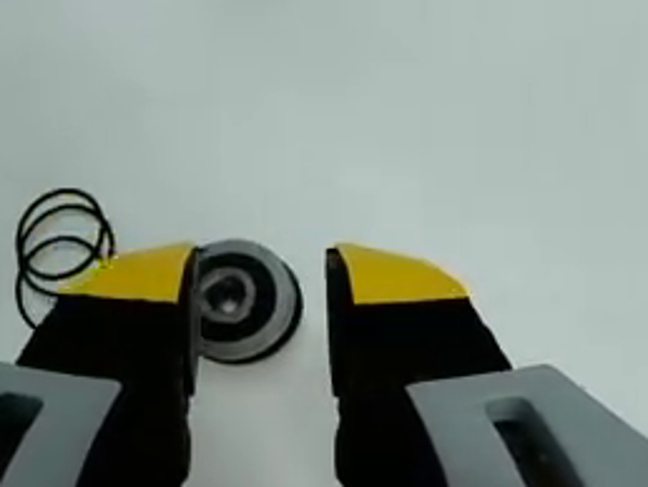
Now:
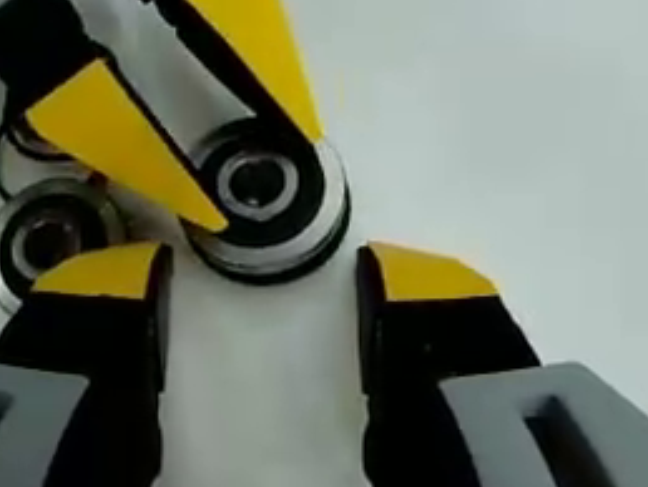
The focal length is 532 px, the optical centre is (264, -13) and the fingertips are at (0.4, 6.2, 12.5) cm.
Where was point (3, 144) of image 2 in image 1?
[24, 286]
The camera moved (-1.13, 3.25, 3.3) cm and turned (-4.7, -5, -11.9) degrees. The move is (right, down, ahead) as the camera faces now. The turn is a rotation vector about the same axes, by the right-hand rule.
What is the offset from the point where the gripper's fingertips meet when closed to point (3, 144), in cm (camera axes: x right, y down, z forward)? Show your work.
Same point in image 1: (24, 286)
Lens distortion: too large to triangulate
Depth ≈ 15.6 cm
Right of the camera ≈ -8.6 cm
Down from the camera ≈ 5.2 cm
Offset = (right, down, depth) − fingertips = (-8.6, 5.2, 15.6) − (0.4, 6.2, 12.5) = (-9.0, -1.0, 3.1) cm
Between the fingers? no
